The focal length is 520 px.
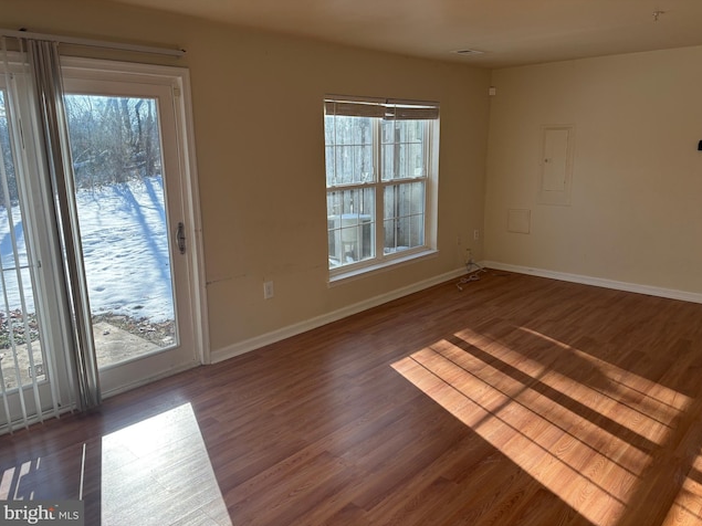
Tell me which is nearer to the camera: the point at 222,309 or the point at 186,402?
the point at 186,402

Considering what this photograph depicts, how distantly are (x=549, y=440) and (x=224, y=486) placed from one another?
1.66m

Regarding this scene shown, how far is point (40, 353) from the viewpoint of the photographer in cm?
293

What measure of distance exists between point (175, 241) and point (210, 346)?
804mm

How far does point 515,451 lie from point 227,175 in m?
2.52

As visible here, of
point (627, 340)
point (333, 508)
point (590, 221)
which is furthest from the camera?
point (590, 221)

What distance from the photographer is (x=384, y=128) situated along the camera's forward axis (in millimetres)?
4922

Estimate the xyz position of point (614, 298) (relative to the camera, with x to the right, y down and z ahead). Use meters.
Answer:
(2.59, 0.35, 5.15)

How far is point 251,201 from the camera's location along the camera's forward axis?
12.6 feet

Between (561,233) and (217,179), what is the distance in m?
3.93

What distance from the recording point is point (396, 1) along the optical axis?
2.94 meters

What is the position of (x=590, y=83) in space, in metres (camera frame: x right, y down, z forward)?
(2.43, -1.82, 5.29)

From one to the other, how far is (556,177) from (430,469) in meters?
4.16

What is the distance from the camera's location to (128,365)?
334 cm

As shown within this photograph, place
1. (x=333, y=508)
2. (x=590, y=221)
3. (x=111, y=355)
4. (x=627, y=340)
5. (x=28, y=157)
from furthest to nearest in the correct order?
1. (x=590, y=221)
2. (x=627, y=340)
3. (x=111, y=355)
4. (x=28, y=157)
5. (x=333, y=508)

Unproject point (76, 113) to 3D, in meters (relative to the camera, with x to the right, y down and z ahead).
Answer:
(-1.53, -0.84, 2.93)

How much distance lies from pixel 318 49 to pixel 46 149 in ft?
7.25

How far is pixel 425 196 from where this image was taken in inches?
220

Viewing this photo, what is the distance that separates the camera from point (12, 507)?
2273 mm

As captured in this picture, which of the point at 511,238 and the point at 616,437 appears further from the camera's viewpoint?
the point at 511,238

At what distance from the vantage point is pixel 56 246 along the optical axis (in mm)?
2853

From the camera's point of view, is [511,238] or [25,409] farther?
[511,238]

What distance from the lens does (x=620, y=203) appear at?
5.31 m
